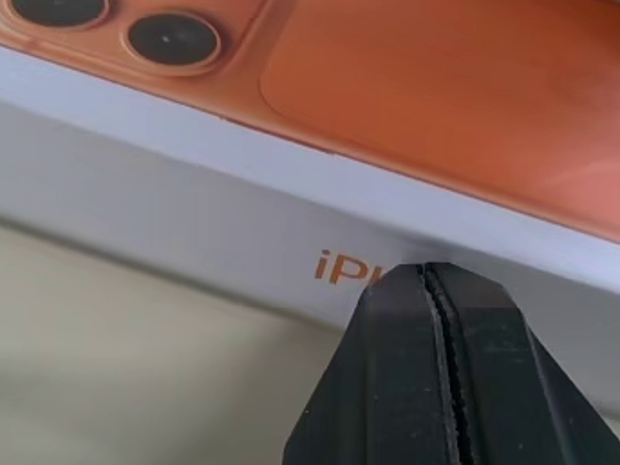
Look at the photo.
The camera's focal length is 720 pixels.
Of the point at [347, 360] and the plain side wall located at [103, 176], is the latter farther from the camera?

yes

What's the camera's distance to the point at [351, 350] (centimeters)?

roughly 7.5 cm

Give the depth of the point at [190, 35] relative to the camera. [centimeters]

roughly 11.5 cm

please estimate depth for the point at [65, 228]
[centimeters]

roughly 11.9 cm

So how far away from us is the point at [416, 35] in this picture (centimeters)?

roughly 12.6 cm

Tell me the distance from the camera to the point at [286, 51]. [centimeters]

roughly 11.7 cm

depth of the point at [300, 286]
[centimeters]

roughly 11.2 cm

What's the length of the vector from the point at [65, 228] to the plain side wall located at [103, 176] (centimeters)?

roughly 1.9 cm

